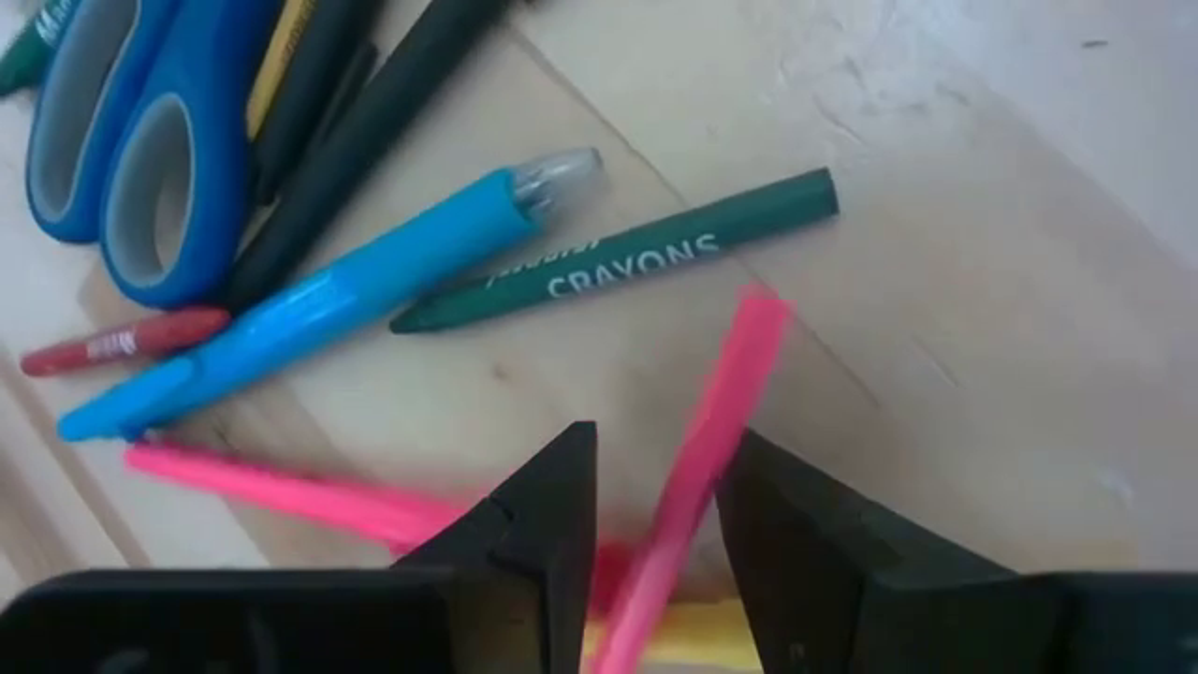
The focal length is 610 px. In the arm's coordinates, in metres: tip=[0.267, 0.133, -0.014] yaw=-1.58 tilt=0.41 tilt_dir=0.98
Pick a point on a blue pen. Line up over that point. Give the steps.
Blue pen: pixel (321, 281)
Spot straight below the gripper: (664, 438)
Offset right in the picture ≈ -0.068 m
Offset up in the picture ≈ 0.027 m
Picture right, in the arm's axes = (cos(yaw), sin(yaw)) = (cos(-1.58), sin(-1.58)) = (-0.009, -1.000)
Picture up, in the arm's axes = (-sin(yaw), cos(yaw)) = (1.000, -0.009)
Move = offset right · picture right + offset up · picture up = -0.068 · (-0.009, -1.000) + 0.027 · (1.000, -0.009) = (0.028, 0.068) m
New position = tip + move = (0.267, 0.133) + (0.028, 0.068) = (0.295, 0.201) m
Distance to move = √(0.028² + 0.068²) = 0.074 m
Lined up before the move (within 0.02 m)? 0.074 ≥ 0.02, so no
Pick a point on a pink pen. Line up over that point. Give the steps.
Pink pen: pixel (721, 405)
Spot straight below the gripper: (664, 438)
Offset right in the picture ≈ 0.012 m
Offset up in the picture ≈ 0.009 m
Picture right, in the arm's axes = (cos(yaw), sin(yaw)) = (cos(-1.58), sin(-1.58)) = (-0.009, -1.000)
Picture up, in the arm's axes = (-sin(yaw), cos(yaw)) = (1.000, -0.009)
Move = offset right · picture right + offset up · picture up = 0.012 · (-0.009, -1.000) + 0.009 · (1.000, -0.009) = (0.009, -0.012) m
New position = tip + move = (0.267, 0.133) + (0.009, -0.012) = (0.276, 0.121) m
Distance to move = √(0.009² + (-0.012)²) = 0.015 m
Lined up before the move (within 0.02 m)? 0.015 < 0.02, so yes
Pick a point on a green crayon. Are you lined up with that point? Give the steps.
Green crayon: pixel (618, 253)
Spot straight below the gripper: (664, 438)
Offset right in the picture ≈ -0.007 m
Offset up in the picture ≈ 0.034 m
Picture right, in the arm's axes = (cos(yaw), sin(yaw)) = (cos(-1.58), sin(-1.58)) = (-0.009, -1.000)
Picture up, in the arm's axes = (-sin(yaw), cos(yaw)) = (1.000, -0.009)
Move = offset right · picture right + offset up · picture up = -0.007 · (-0.009, -1.000) + 0.034 · (1.000, -0.009) = (0.034, 0.007) m
New position = tip + move = (0.267, 0.133) + (0.034, 0.007) = (0.301, 0.140) m
Distance to move = √(0.034² + 0.007²) = 0.035 m
Lined up (within 0.02 m)? 0.035 ≥ 0.02, so no
